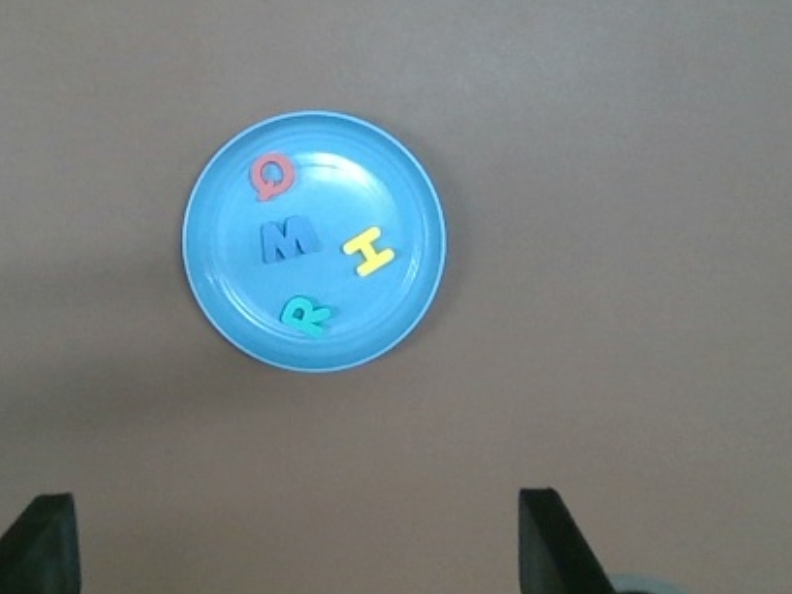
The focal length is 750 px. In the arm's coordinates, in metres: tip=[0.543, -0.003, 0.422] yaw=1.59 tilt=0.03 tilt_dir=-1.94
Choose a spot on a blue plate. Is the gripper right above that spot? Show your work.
Blue plate: at (313, 233)
Going straight down, the gripper lands at: (345, 248)
Offset right in the picture ≈ -0.024 m
Offset up in the picture ≈ 0.011 m
Picture right, in the arm's axes = (cos(yaw), sin(yaw)) = (cos(1.59), sin(1.59)) = (-0.019, 1.000)
Picture up, in the arm's axes = (-sin(yaw), cos(yaw)) = (-1.000, -0.019)
Move = offset right × picture right + offset up × picture up = -0.024 × (-0.019, 1.000) + 0.011 × (-1.000, -0.019) = (-0.011, -0.024) m
Goal = tip + move = (0.543, -0.003) + (-0.011, -0.024) = (0.532, -0.027) m
Length of the move = √((-0.011)² + (-0.024)²) = 0.026 m
Lined up (within 0.02 m)? 0.026 ≥ 0.02, so no
